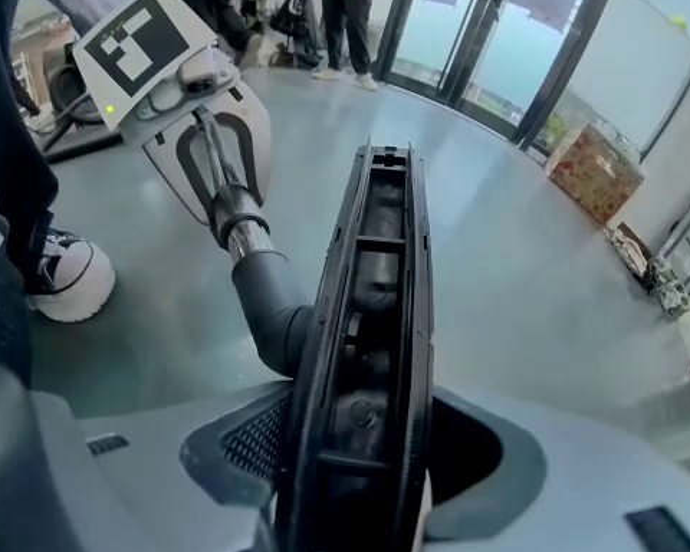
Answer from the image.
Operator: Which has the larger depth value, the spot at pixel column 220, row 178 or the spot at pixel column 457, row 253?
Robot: the spot at pixel column 457, row 253
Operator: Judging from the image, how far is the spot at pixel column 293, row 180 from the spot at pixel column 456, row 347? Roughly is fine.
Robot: 38 centimetres
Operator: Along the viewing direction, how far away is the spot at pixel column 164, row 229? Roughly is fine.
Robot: 27 centimetres
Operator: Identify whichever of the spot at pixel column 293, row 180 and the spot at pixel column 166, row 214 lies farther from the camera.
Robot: the spot at pixel column 293, row 180
